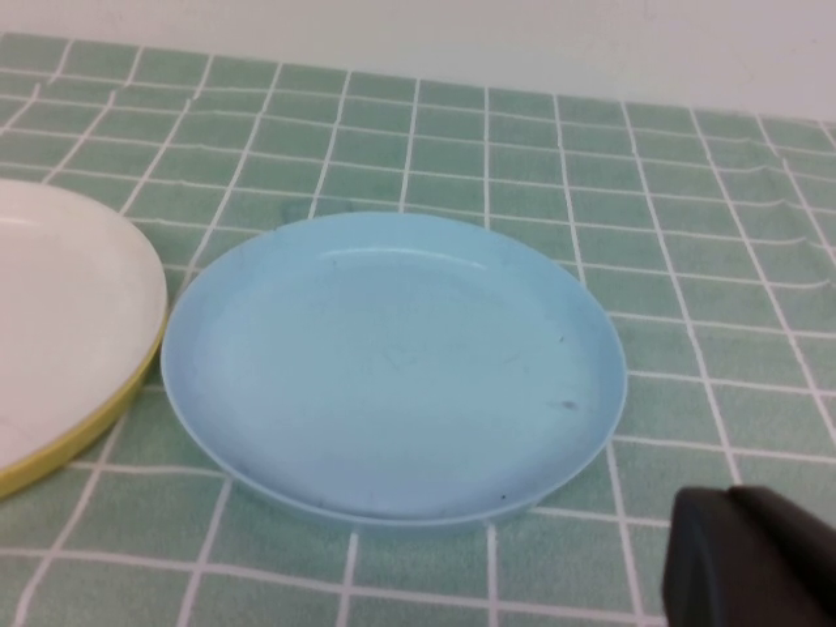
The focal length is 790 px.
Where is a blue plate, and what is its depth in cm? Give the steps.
Location: (393, 359)
Endpoints: (161, 370), (627, 370)
Size in pixels = 627 − 161 = 466 px
Real size ≈ 19.0 cm
Distance from the camera = focal length × real size / size in pixels = 790 × 19.0 / 466 = 32.2 cm
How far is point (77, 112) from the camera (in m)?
0.496
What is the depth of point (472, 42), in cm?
55.6
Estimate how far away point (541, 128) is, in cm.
54.3
